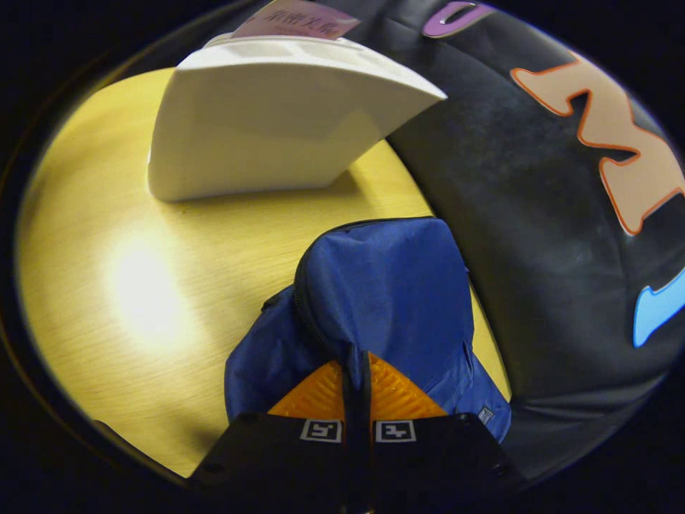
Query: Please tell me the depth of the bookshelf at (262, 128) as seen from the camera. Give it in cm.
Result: 12.8 centimetres.
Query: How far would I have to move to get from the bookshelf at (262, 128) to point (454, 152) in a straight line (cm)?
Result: 32.1 centimetres.
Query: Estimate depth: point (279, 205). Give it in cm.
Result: 21.1 centimetres.
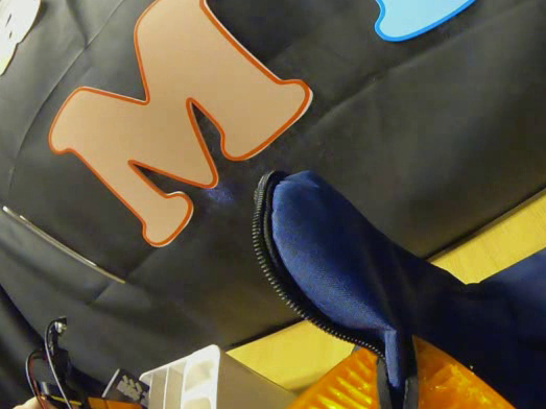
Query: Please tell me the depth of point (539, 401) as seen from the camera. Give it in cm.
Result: 14.5 centimetres.
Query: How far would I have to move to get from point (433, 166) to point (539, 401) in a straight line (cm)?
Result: 31.4 centimetres.
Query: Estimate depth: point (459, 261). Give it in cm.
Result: 37.8 centimetres.
